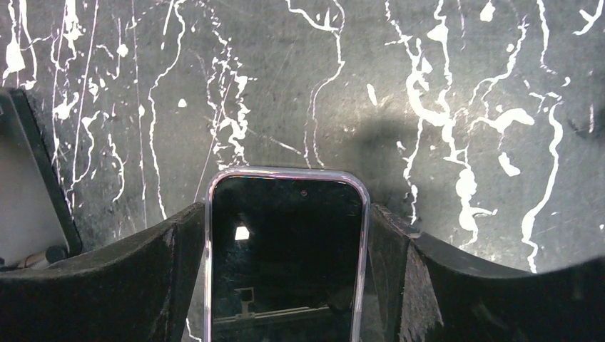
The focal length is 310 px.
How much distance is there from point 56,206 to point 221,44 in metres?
0.143

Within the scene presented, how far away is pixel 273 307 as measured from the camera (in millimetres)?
146

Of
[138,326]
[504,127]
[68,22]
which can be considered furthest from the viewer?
[68,22]

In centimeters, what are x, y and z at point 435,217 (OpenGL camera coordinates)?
(6.3, -2.1, -14.7)

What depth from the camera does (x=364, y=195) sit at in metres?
0.140

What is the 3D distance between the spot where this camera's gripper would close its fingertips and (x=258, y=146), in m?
0.038

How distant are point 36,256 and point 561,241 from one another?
0.274m

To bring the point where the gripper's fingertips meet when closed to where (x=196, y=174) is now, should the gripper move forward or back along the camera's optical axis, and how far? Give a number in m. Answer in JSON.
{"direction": "forward", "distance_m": 0.024}

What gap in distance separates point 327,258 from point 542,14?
5.53 inches

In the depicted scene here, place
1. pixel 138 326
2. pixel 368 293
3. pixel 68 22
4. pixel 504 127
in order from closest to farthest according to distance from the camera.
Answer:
pixel 138 326
pixel 504 127
pixel 368 293
pixel 68 22

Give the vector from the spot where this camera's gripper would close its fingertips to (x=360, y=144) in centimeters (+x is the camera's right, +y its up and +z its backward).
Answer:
(3.6, 3.2, -0.3)

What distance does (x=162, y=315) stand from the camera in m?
0.096

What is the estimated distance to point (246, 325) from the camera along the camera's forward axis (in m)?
0.148

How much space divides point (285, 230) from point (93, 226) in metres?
0.134

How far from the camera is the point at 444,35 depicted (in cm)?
13.9

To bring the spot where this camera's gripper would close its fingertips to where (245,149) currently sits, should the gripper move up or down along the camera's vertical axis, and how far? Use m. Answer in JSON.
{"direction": "up", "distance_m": 0.030}

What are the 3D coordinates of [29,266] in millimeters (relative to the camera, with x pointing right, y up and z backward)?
(-159, -54, -177)

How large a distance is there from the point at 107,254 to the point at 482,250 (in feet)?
0.496

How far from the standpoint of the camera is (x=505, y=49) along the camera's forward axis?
0.441 ft

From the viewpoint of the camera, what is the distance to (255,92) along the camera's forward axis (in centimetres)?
16.1

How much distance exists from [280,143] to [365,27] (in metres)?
0.070

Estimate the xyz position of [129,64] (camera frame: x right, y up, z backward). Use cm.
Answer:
(-10.0, 6.3, -17.6)

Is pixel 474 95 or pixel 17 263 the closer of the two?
pixel 474 95

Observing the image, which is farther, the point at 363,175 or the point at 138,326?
the point at 363,175

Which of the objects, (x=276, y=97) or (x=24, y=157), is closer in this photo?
(x=276, y=97)

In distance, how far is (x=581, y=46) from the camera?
128 mm

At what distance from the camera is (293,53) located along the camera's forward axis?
0.155m
